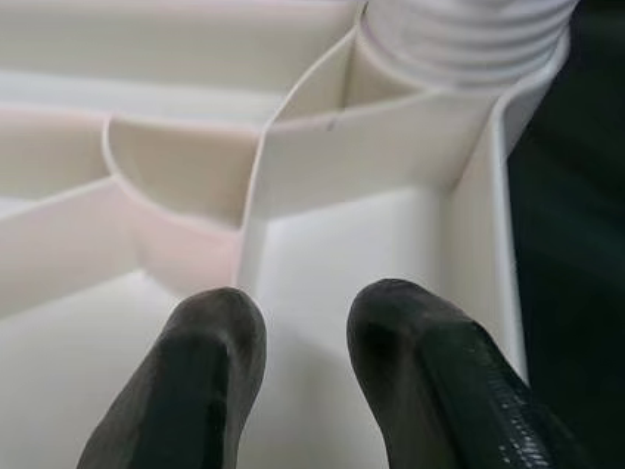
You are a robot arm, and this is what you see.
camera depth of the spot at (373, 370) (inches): 3.6
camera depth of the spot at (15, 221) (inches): 5.5
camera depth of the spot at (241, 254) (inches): 5.6
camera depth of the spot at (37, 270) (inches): 5.8
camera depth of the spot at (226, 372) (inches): 2.7
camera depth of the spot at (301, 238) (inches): 6.7
